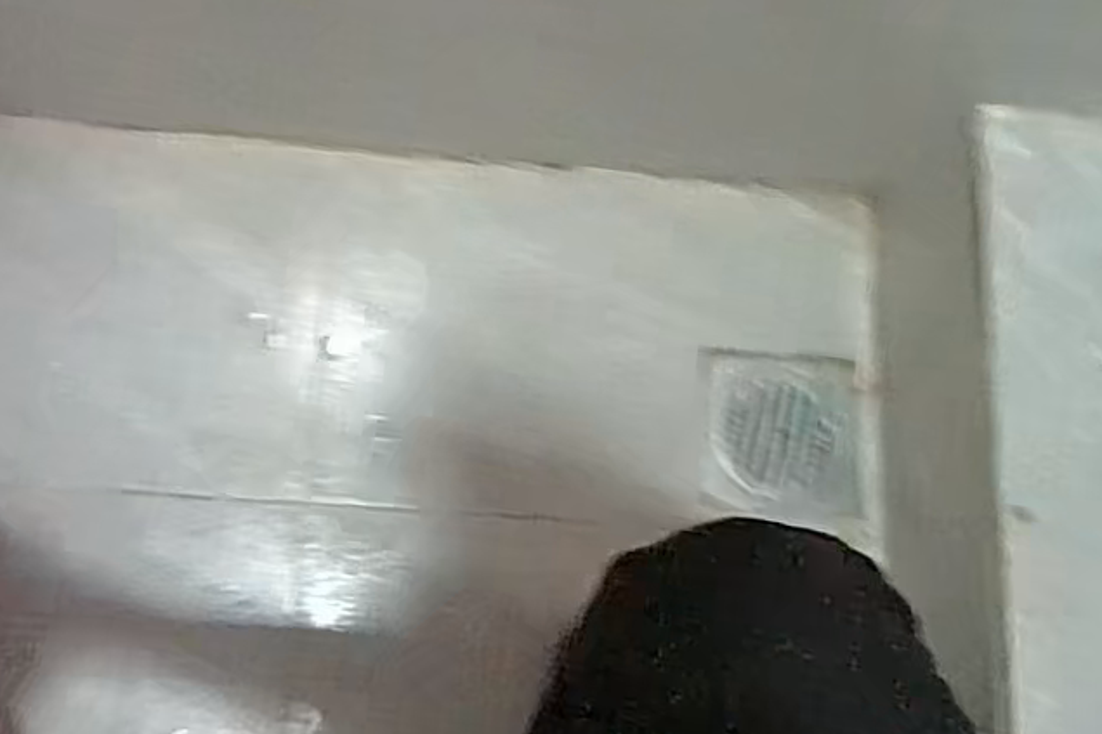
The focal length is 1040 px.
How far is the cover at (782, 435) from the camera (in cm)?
67.0
